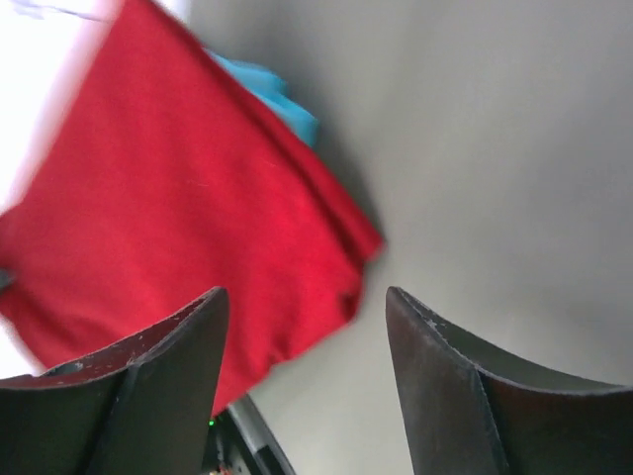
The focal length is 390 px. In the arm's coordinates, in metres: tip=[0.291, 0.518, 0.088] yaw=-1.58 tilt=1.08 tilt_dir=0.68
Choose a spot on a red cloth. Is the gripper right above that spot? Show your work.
Red cloth: pixel (172, 190)
Where the gripper would land: (415, 270)
Error right in the image ≈ -0.108 m
Error up in the image ≈ 0.039 m
Image right, in the arm's axes = (cos(yaw), sin(yaw)) = (cos(-1.58), sin(-1.58)) = (-0.009, -1.000)
Image up, in the arm's axes = (-sin(yaw), cos(yaw)) = (1.000, -0.009)
Move = error right × image right + error up × image up = -0.108 × (-0.009, -1.000) + 0.039 × (1.000, -0.009) = (0.040, 0.108) m
Goal = tip + move = (0.291, 0.518) + (0.040, 0.108) = (0.331, 0.626) m
Length of the move = √(0.040² + 0.108²) = 0.115 m
Lined up (within 0.02 m)? 0.115 ≥ 0.02, so no
